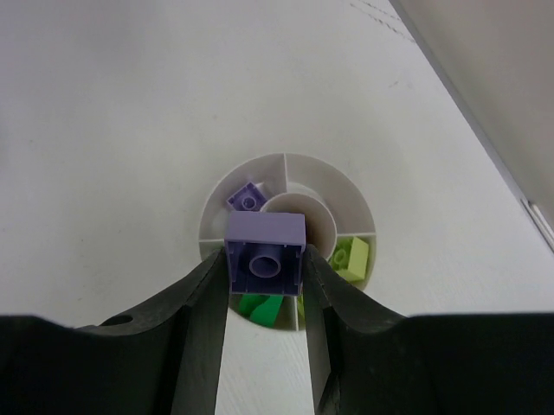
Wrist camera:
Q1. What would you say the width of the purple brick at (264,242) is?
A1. Close to 1.2 inches.

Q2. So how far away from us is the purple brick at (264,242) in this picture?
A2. It's about 5.2 inches away.

